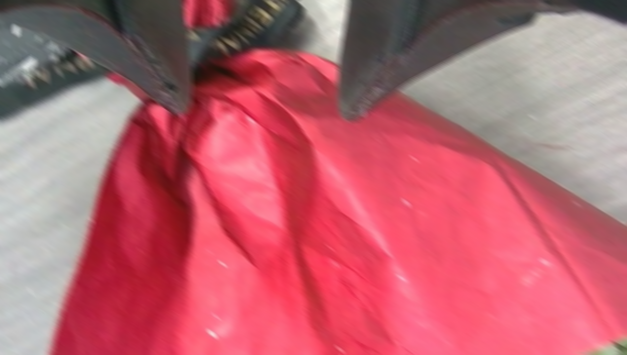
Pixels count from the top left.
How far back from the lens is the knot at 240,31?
23.6 cm

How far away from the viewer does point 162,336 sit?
23.6 cm

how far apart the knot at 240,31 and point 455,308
16.0 cm

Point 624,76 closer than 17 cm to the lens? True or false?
false

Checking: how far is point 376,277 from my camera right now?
19.0 cm

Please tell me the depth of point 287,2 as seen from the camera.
25.4 cm

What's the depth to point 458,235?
19.0 cm

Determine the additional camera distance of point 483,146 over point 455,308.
3.0 cm

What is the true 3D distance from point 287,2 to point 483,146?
12.5 cm

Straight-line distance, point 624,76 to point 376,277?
16.4 cm

